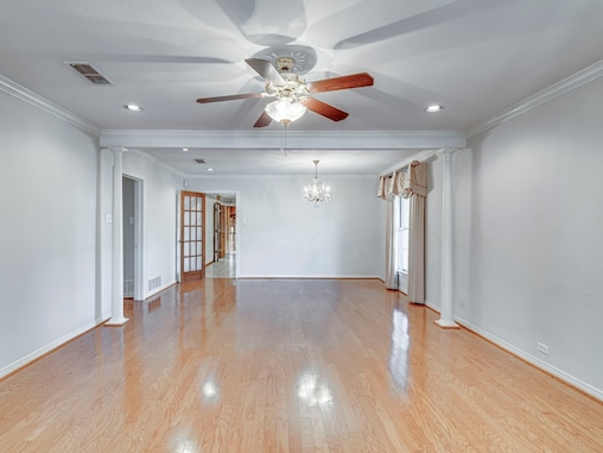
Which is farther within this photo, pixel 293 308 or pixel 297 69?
pixel 293 308

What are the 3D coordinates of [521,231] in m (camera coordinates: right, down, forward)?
(2.21, 0.05, 3.49)

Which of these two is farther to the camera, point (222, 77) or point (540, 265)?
point (540, 265)

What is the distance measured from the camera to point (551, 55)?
96.9 inches

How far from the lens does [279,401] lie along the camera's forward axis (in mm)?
2503

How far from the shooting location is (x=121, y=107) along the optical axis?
328 centimetres

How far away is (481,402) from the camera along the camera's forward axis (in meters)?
2.61

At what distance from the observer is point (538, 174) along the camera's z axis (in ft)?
10.7

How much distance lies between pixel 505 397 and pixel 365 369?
1.08 metres

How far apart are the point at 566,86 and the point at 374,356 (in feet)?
9.70

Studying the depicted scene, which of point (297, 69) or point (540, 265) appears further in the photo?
point (540, 265)

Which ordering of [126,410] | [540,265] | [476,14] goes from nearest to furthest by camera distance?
1. [476,14]
2. [126,410]
3. [540,265]

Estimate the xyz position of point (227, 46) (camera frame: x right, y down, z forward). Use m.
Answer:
(-0.51, -1.21, 2.17)

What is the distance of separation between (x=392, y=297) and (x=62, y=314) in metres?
5.05

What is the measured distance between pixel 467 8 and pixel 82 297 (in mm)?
4549

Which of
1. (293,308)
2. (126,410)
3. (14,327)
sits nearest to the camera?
(126,410)

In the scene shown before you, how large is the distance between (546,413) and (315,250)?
224 inches

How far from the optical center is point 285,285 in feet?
22.9

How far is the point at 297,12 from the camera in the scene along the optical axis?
1830mm

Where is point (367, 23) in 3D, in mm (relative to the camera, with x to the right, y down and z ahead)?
(385, -1206, 1958)

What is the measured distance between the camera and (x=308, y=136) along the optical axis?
4.32 m

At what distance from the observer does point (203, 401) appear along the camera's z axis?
2.47 meters

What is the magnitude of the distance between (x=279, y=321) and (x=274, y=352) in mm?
1091
